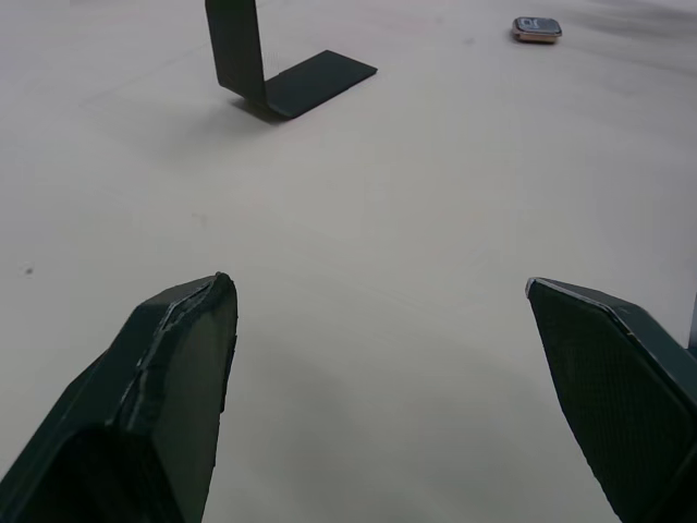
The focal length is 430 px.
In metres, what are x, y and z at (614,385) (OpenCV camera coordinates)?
(0.045, 0.020, 0.069)

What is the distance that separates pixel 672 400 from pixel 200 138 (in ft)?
0.92

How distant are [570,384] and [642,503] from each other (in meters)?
0.02

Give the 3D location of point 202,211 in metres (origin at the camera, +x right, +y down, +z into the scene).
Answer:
(-0.077, -0.027, 0.231)

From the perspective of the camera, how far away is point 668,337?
6.6cm

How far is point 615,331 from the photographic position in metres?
0.07

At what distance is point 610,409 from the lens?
0.232 ft

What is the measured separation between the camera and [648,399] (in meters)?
0.06

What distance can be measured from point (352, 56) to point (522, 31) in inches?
5.89

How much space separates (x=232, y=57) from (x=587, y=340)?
0.26 meters

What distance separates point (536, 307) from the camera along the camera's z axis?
0.316ft

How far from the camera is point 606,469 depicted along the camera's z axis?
0.07m

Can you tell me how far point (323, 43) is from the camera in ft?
1.24

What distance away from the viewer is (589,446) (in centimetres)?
7.8

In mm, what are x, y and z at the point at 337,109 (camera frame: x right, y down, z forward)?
(-5, -108, 300)

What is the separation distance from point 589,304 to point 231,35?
0.26m

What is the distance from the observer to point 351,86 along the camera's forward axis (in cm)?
32.0
